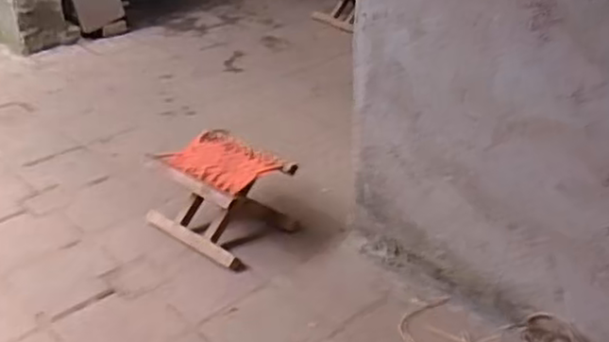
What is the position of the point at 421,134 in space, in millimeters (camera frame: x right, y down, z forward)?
(231, -72, 1376)

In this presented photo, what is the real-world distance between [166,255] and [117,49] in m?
1.495

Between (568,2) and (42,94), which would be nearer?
(568,2)

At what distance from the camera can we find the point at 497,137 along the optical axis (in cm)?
124.0

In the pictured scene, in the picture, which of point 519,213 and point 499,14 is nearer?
point 499,14

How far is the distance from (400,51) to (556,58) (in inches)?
12.44

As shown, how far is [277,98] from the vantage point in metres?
2.341

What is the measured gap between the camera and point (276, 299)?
145.4 centimetres

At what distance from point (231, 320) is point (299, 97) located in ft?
3.543

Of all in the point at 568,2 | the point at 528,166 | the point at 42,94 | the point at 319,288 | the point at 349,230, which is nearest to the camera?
the point at 568,2

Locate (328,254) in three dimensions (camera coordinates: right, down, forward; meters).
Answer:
(0.054, 0.190, 1.587)

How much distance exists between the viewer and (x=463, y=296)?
1.466m

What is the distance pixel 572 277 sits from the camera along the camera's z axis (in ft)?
4.045

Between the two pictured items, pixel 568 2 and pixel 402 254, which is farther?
pixel 402 254

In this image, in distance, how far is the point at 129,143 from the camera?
196.7cm

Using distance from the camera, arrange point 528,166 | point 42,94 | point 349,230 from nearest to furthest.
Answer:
point 528,166
point 349,230
point 42,94

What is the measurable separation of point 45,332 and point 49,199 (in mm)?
469

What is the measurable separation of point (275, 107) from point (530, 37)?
1222 mm

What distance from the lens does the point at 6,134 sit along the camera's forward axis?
2.124m

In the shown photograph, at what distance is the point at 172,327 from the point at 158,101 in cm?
106.1

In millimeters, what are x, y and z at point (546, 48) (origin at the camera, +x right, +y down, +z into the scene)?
(383, -193, 1098)

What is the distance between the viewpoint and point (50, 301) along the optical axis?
1.459 meters

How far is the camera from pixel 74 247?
161.9 cm
